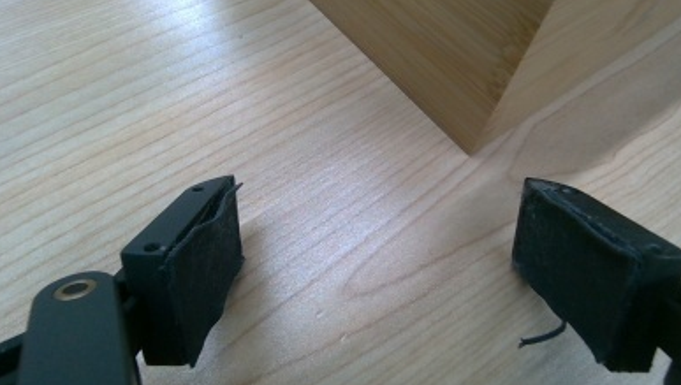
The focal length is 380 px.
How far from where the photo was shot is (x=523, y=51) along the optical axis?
3.27 inches

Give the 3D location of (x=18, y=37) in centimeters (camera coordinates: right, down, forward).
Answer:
(-12.2, -5.9, 14.3)

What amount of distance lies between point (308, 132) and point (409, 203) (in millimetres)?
39

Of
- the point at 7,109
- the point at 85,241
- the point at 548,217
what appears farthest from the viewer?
the point at 7,109

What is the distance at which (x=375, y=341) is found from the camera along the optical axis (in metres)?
0.094

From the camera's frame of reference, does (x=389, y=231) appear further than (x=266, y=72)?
No

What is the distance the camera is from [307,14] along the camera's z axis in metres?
0.149

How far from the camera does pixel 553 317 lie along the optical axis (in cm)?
9.7

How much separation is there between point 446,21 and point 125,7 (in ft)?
0.423

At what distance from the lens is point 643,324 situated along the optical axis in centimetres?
6.2

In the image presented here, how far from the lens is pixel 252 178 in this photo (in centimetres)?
11.5

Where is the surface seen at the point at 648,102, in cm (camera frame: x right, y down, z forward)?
(10.5, -3.0, 12.9)

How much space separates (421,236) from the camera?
0.107m

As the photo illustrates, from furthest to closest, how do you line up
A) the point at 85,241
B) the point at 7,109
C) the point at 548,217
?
the point at 7,109, the point at 85,241, the point at 548,217

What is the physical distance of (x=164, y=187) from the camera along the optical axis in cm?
11.4

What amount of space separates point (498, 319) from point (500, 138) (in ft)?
0.186

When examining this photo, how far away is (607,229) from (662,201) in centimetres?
6.8

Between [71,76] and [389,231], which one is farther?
[71,76]

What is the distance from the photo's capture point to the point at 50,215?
0.359 ft

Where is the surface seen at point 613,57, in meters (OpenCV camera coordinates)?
(0.092, -0.046, 0.129)

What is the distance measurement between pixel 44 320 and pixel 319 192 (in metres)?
0.072

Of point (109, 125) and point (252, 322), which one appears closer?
point (252, 322)
